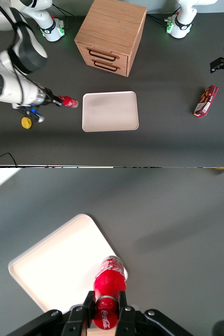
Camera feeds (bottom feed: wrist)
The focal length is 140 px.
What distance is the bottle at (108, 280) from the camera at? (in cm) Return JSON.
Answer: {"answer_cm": 17.0}
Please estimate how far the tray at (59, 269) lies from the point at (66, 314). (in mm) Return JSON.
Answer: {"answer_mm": 391}
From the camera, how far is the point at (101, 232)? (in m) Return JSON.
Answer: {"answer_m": 0.425}
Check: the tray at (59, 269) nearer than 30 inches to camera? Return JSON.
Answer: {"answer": true}
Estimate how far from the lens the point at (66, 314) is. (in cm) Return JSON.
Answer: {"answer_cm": 10.8}
